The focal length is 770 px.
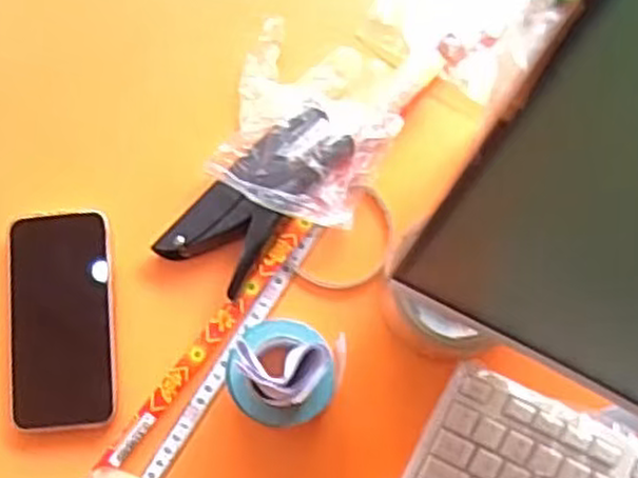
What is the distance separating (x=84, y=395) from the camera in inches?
19.99

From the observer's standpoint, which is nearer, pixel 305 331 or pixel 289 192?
pixel 305 331

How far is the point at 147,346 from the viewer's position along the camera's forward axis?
0.522 m

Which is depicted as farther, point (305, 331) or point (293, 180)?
point (293, 180)

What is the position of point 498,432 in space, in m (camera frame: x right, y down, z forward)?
(0.113, 0.123, 0.494)

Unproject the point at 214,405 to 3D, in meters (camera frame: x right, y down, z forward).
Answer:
(-0.072, 0.115, 0.521)

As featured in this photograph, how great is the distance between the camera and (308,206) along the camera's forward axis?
0.526m

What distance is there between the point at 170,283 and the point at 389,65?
8.68 inches

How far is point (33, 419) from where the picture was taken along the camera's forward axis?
504mm

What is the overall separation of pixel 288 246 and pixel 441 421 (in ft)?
0.517

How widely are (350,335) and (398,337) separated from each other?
0.032 metres

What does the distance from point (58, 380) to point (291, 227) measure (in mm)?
192

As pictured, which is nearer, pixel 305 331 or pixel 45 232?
pixel 305 331

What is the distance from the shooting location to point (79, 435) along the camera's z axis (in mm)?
507

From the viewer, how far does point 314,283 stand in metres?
0.545

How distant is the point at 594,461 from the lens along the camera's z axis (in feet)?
1.613

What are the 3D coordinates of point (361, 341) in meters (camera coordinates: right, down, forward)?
(0.029, 0.071, 0.530)

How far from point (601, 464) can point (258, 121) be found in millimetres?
316

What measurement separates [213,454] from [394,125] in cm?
25.2

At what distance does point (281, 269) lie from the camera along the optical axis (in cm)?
54.3

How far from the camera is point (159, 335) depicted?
52.6 centimetres
